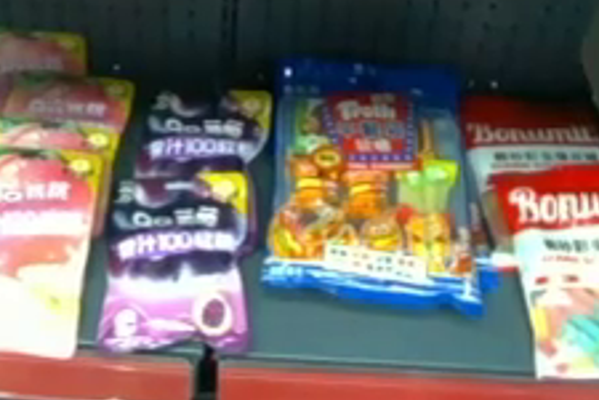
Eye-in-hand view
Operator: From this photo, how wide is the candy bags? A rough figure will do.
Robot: 12 centimeters.
